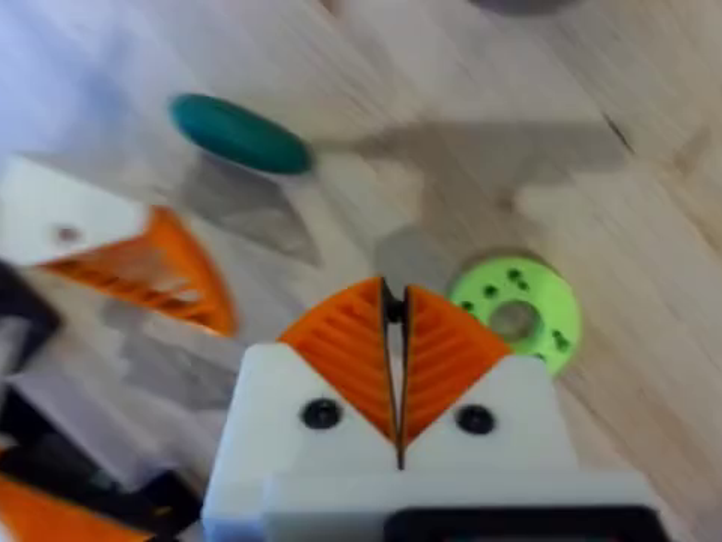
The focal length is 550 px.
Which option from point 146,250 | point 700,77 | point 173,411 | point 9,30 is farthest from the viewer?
point 173,411

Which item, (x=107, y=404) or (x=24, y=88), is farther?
(x=107, y=404)

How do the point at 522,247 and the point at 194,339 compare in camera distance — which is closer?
the point at 522,247

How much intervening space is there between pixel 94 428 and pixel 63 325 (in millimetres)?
85

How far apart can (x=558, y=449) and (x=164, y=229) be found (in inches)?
6.44

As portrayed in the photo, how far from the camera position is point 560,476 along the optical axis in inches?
4.25

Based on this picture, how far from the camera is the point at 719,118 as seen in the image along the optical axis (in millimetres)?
342

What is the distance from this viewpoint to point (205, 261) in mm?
227

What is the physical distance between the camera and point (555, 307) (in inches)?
14.23

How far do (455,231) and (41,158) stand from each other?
0.25 meters

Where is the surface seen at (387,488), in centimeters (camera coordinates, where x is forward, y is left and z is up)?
(10.3, -0.5, -4.1)

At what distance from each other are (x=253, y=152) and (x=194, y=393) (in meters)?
0.19

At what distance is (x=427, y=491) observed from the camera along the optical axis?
102 millimetres

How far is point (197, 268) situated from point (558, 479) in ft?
0.53

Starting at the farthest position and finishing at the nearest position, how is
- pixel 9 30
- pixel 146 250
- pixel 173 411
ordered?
pixel 173 411
pixel 9 30
pixel 146 250

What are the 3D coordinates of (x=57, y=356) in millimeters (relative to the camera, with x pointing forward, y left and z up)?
(427, 227, -64)

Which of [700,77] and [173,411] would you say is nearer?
[700,77]

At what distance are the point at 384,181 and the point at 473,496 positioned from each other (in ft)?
0.95

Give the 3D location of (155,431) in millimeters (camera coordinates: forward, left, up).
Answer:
(435, 158, -124)

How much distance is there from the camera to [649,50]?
1.104ft

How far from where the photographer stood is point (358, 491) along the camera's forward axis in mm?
103

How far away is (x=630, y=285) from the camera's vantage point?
0.37 m

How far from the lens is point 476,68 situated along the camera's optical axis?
34.8 centimetres
